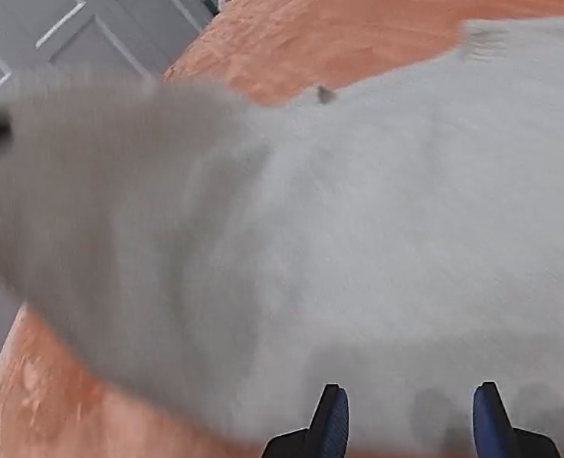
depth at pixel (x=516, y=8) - 0.33 m
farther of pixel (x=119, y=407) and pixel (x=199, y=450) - pixel (x=119, y=407)
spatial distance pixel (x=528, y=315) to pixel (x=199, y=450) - 0.19 m
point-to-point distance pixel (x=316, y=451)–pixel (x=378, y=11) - 0.50 m
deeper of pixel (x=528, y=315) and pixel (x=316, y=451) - pixel (x=528, y=315)
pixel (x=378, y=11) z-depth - 0.48 m
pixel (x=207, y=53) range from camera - 0.82 m
